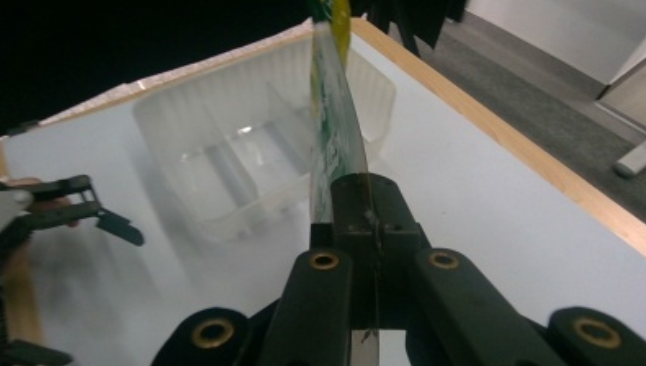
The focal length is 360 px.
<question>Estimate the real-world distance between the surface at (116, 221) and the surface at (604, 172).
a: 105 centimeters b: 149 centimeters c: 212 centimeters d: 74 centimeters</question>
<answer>b</answer>
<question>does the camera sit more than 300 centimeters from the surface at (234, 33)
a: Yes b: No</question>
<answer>b</answer>
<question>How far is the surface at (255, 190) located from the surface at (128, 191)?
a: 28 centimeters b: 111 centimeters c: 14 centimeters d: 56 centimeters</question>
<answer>c</answer>
